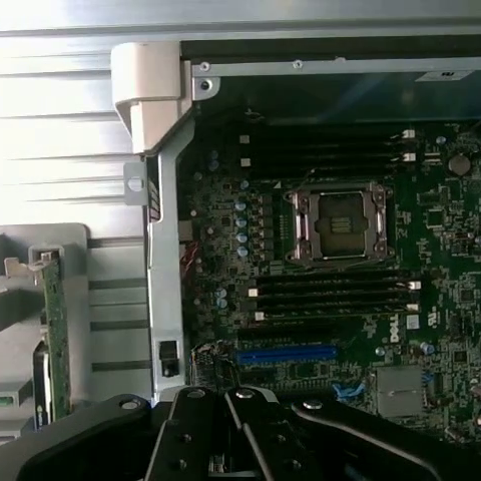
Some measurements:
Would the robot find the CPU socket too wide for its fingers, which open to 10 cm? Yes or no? no
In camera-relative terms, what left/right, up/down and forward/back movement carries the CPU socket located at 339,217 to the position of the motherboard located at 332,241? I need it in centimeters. left 0.6, down 2.1, forward 0.0
